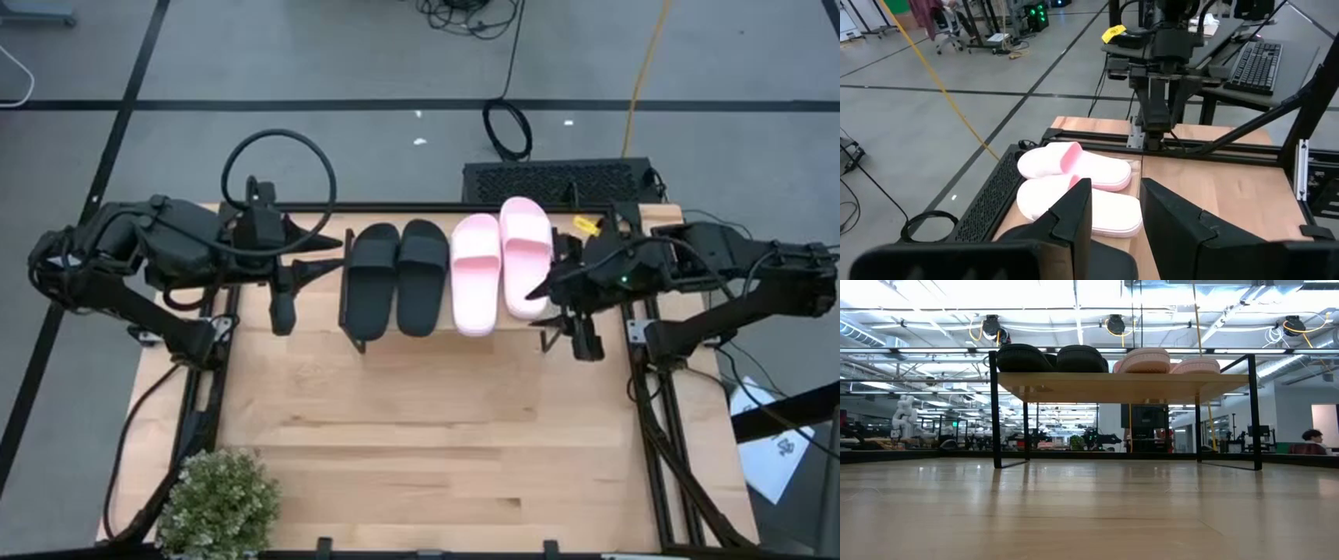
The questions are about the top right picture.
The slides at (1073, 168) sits 54.3 centimeters from the camera.
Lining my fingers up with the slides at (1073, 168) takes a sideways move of 4.9 centimeters left.
